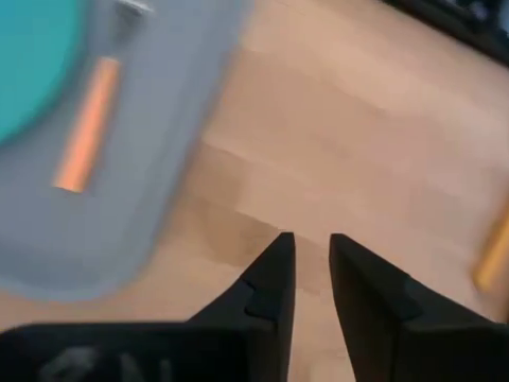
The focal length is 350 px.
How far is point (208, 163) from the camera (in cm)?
30.5
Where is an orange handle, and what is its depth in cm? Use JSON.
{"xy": [85, 142], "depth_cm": 28.0}
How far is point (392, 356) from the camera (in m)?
0.061
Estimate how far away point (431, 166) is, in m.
0.343
